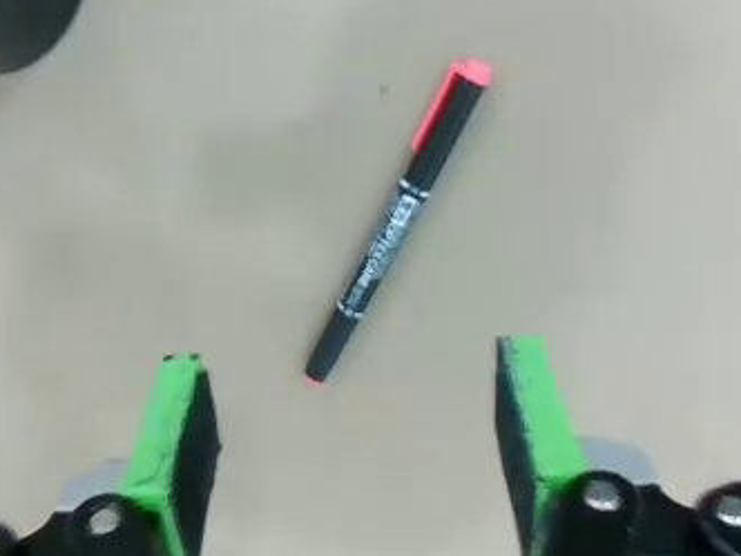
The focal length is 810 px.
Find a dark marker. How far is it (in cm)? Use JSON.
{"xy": [398, 226], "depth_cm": 28.0}
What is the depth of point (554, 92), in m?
0.27
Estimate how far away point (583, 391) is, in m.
0.30
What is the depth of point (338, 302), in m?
0.29
